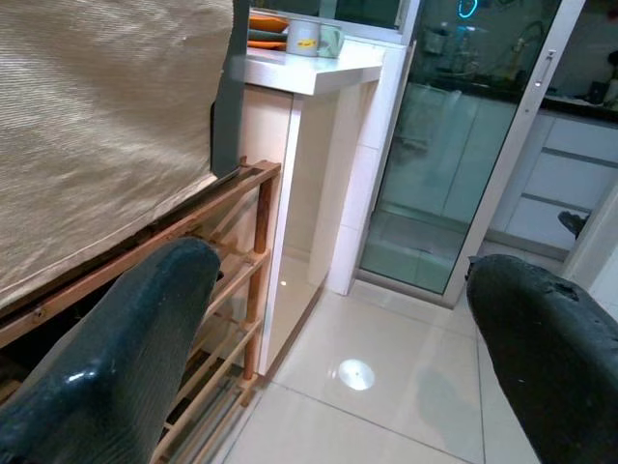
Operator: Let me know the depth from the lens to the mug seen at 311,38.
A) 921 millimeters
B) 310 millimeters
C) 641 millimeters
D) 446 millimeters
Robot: A) 921 millimeters
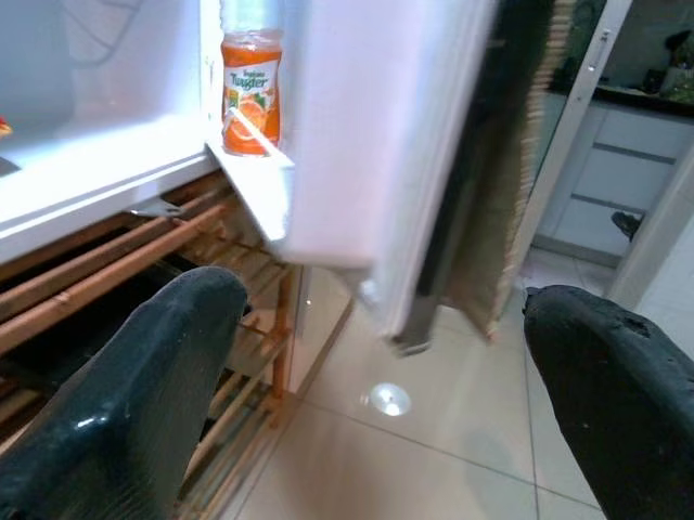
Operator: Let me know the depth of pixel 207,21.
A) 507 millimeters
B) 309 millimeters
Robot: A) 507 millimeters
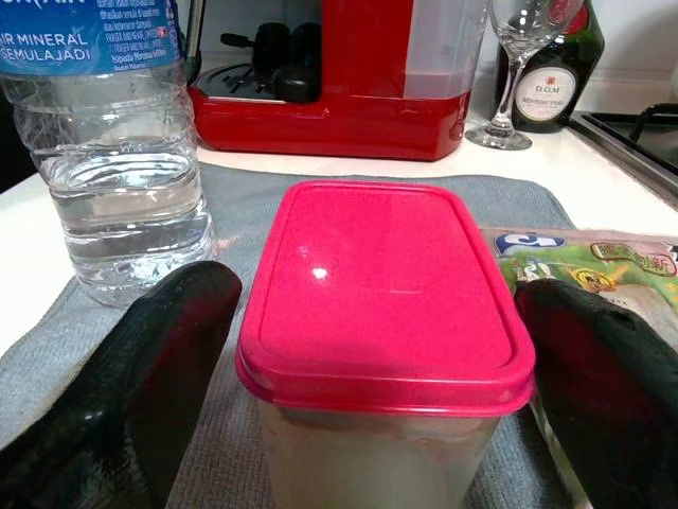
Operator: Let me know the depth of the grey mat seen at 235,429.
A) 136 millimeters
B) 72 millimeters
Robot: A) 136 millimeters
